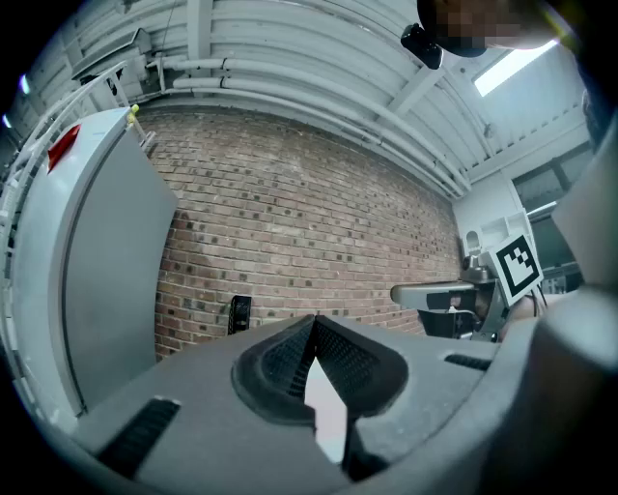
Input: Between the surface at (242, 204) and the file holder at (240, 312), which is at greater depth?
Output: Looks like the surface at (242, 204).
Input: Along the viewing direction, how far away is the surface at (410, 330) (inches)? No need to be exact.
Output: I'd say 40 in.
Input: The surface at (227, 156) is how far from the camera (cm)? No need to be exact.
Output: It's about 81 cm away.
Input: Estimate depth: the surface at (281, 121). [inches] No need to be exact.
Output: 41 in, roughly.
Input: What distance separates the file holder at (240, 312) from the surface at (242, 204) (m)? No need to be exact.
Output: That's roughly 0.60 m.
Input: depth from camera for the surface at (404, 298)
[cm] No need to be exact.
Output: It's about 14 cm away.
